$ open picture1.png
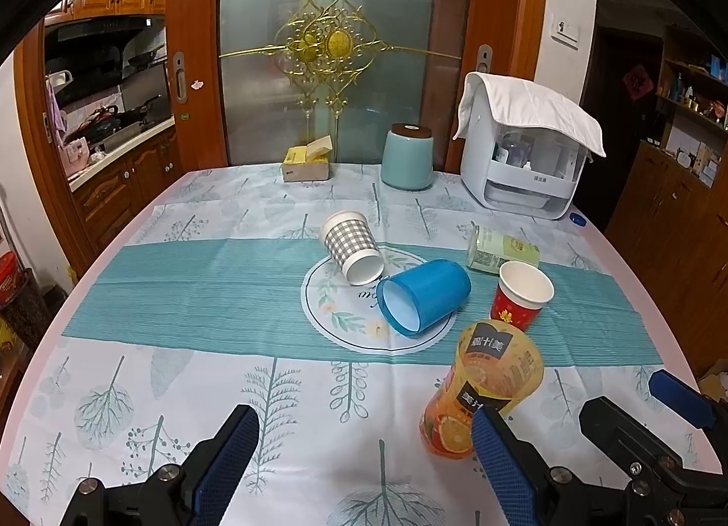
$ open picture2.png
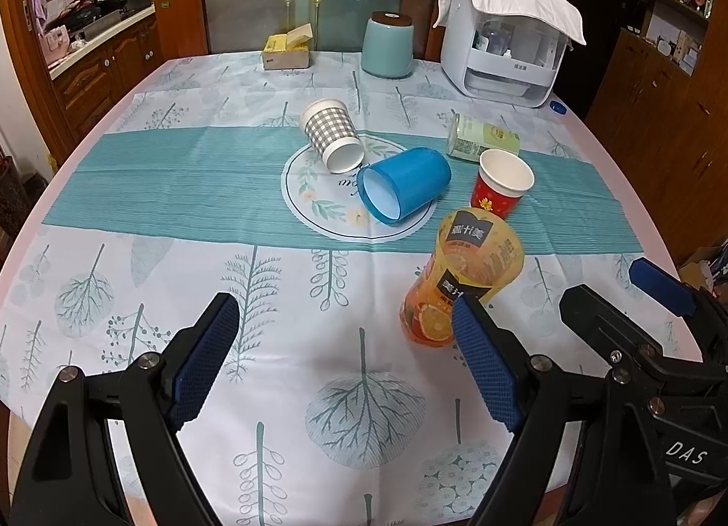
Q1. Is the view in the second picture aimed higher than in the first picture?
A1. no

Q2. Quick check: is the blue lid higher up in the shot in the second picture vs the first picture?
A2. yes

